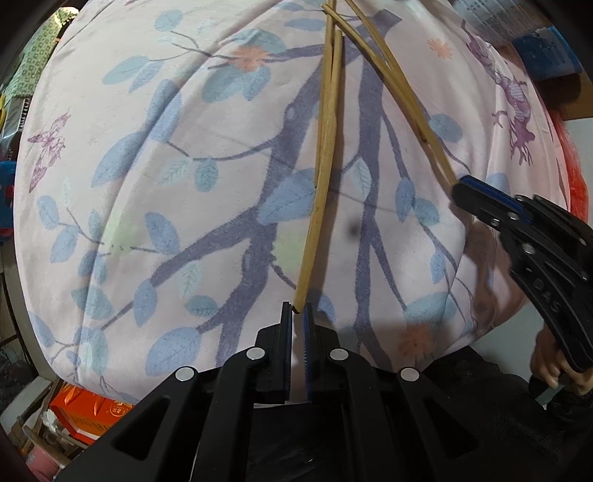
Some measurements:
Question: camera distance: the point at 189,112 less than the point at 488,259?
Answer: yes

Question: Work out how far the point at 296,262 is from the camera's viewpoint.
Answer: 0.136 m

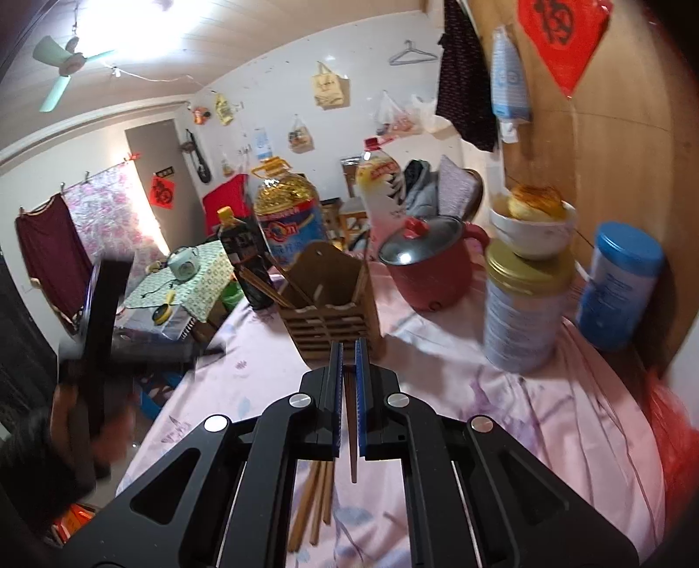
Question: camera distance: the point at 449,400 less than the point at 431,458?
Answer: no

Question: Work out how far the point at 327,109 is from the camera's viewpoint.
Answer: 2.162 m

